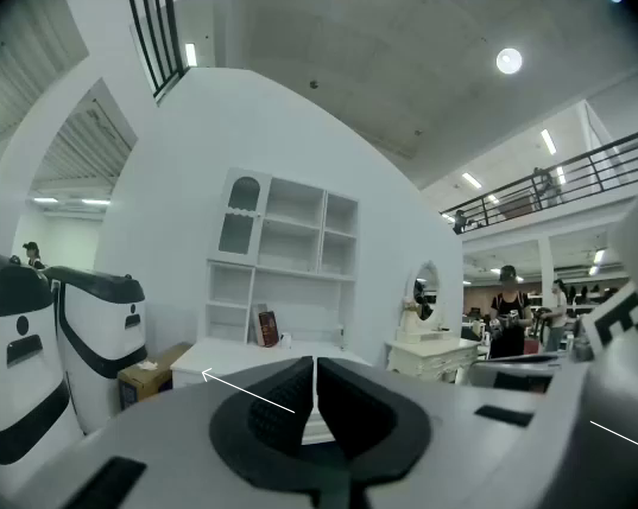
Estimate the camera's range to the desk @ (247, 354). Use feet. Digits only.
2.9
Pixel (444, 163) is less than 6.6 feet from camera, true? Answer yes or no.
No.
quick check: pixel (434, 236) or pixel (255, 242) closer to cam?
pixel (255, 242)
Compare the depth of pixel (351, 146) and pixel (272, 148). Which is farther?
pixel (351, 146)
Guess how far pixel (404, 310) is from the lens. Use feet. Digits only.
5.4
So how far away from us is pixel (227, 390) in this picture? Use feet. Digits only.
0.2
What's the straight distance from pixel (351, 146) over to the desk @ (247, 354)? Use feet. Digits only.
7.0
